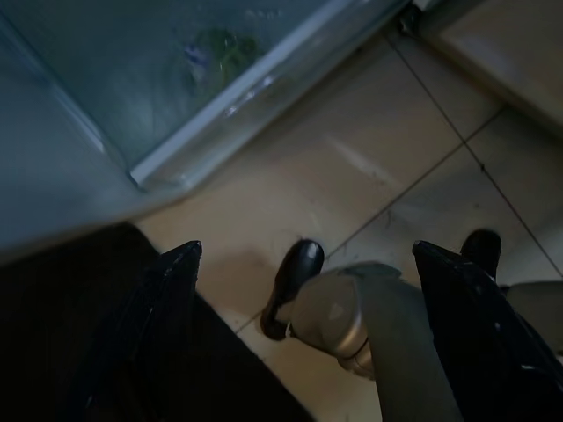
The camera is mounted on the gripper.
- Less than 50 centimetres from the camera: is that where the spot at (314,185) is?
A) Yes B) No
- B
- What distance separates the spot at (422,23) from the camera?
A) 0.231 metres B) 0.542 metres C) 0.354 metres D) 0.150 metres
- B
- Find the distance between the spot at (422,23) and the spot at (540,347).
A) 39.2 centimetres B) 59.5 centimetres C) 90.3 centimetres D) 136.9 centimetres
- B
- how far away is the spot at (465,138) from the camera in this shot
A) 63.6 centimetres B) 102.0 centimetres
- A
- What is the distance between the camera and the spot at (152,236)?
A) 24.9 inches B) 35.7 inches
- A
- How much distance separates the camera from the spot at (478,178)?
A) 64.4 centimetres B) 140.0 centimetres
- A
